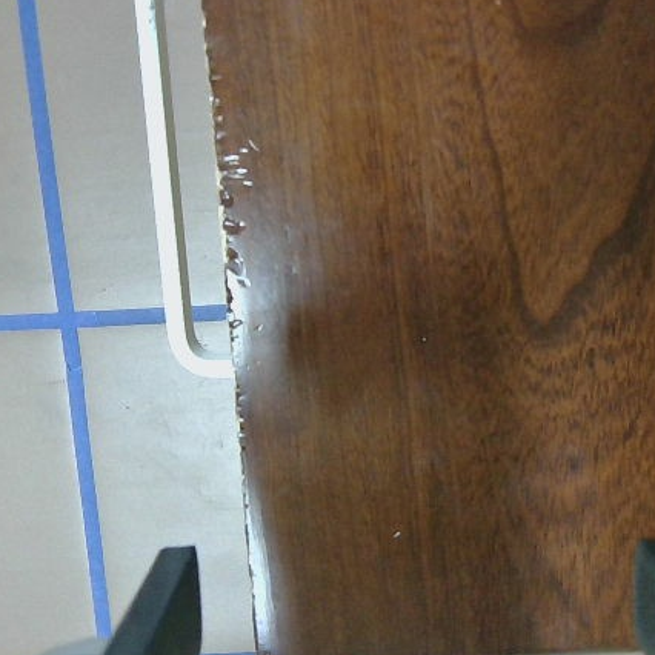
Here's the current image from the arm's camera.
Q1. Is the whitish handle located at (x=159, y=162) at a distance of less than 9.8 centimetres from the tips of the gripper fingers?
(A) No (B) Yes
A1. A

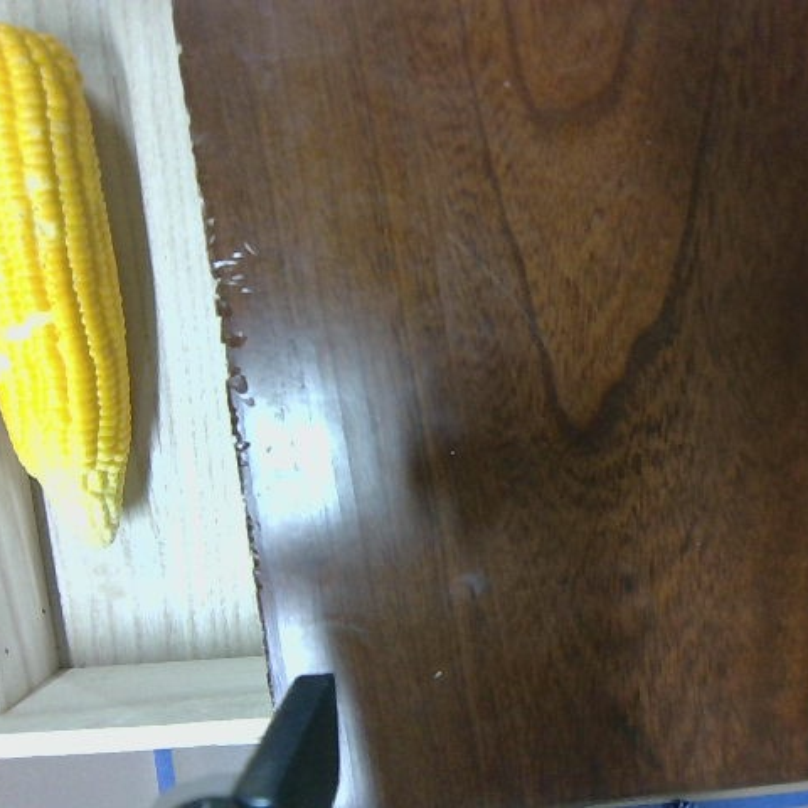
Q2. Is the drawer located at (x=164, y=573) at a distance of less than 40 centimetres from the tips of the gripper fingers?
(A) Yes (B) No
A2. A

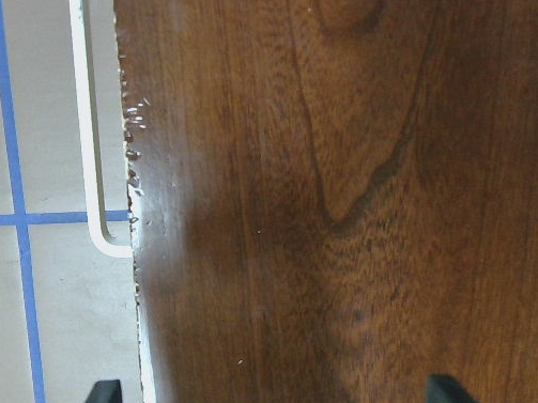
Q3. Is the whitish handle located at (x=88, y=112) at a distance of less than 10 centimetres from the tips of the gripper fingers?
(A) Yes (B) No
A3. B

